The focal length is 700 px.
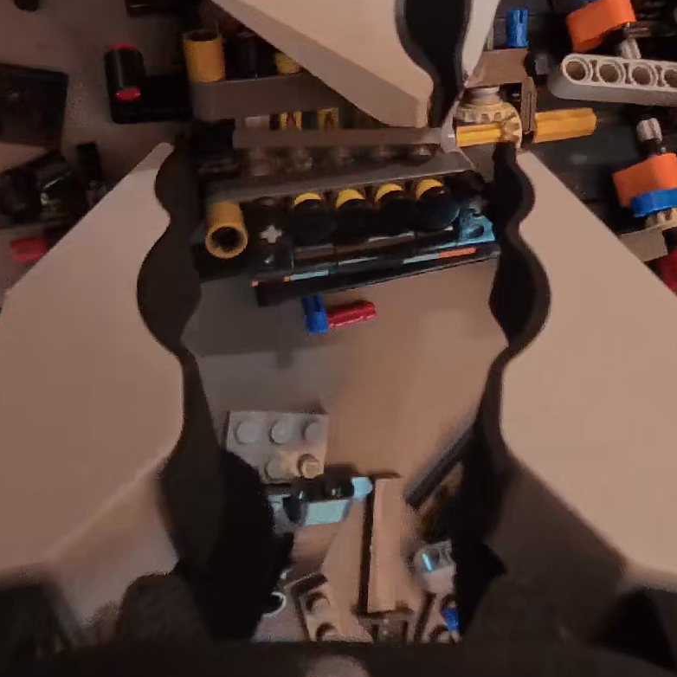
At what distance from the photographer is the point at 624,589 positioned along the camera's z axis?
67mm

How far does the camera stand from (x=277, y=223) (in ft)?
0.418

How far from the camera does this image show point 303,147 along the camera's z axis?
12.9 cm

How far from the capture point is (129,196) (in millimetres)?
110

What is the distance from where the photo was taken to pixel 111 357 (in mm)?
84

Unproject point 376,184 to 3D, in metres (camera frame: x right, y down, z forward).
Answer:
(0.007, -0.031, 0.130)

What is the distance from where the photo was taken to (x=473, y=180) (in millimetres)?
133

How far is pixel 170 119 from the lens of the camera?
145 mm

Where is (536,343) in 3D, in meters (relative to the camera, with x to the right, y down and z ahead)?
(0.024, -0.001, 0.086)

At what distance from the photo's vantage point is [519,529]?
0.247 ft

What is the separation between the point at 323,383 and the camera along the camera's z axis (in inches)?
6.82

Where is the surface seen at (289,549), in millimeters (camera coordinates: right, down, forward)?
(-11, 45, 171)
